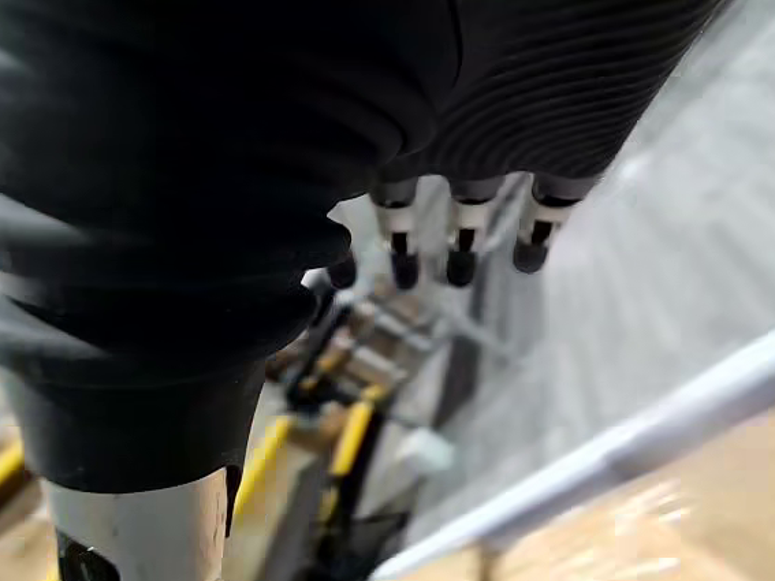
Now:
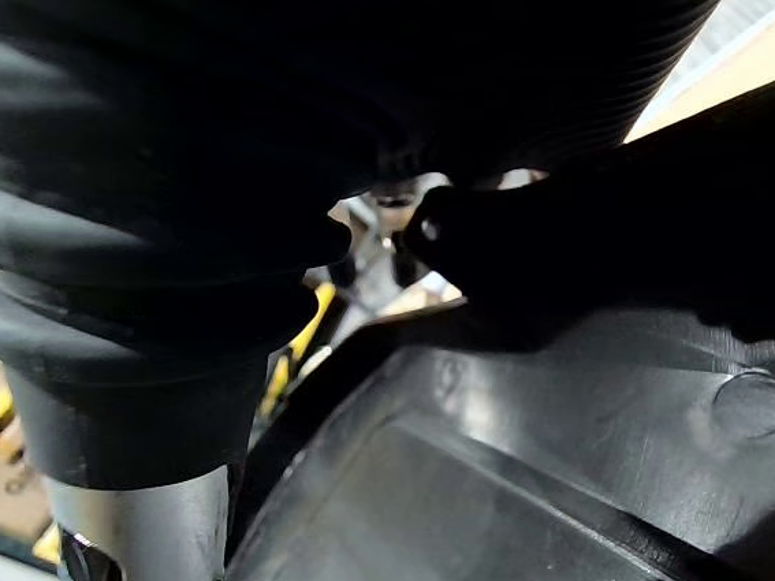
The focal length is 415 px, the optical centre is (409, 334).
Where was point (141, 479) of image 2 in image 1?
on the gripper
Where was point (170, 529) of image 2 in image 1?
moved
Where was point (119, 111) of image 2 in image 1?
on the gripper
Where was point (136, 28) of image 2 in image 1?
on the gripper
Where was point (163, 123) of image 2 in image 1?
on the gripper
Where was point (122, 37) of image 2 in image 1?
on the gripper
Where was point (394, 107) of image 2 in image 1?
on the gripper
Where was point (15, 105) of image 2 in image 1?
on the gripper
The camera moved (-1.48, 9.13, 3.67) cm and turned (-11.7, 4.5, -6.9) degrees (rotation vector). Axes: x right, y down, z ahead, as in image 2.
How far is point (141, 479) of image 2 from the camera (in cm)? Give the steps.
Same point in image 1: it moves with the camera, so can't triangulate
Estimated depth ≈ 6.6 cm
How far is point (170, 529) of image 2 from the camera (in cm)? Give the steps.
Same point in image 1: it moved, so can't triangulate
Estimated depth ≈ 7.2 cm
